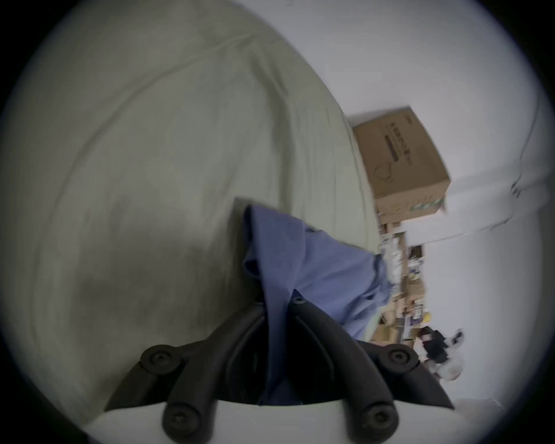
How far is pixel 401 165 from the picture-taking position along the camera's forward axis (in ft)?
2.44

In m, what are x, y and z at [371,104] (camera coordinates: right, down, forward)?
(0.620, -0.785, 0.812)

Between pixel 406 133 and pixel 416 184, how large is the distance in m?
0.37

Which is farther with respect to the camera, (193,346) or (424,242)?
(424,242)

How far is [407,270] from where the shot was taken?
4.895 feet

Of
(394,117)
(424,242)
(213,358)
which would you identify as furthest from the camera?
(424,242)

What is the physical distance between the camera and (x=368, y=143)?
91.4 centimetres

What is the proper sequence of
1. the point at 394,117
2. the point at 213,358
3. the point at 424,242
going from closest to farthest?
the point at 213,358 → the point at 394,117 → the point at 424,242

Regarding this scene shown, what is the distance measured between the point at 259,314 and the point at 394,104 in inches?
53.28

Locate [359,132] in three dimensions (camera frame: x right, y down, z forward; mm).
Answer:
(578, -636, 975)

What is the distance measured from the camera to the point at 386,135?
831mm

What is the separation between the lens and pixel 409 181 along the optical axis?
2.301 feet

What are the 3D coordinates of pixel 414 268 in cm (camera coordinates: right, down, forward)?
(235.3, 80.1, 214.5)

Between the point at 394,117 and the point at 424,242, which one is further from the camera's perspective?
the point at 424,242

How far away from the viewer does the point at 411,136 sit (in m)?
0.71

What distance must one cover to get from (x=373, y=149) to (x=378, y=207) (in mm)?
370

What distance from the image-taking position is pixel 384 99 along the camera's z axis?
0.74 metres

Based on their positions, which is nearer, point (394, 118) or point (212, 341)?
point (212, 341)

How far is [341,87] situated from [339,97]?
7.1cm

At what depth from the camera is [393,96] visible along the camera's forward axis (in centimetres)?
69.9

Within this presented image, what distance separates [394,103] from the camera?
748 millimetres

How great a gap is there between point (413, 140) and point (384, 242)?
25.77 inches
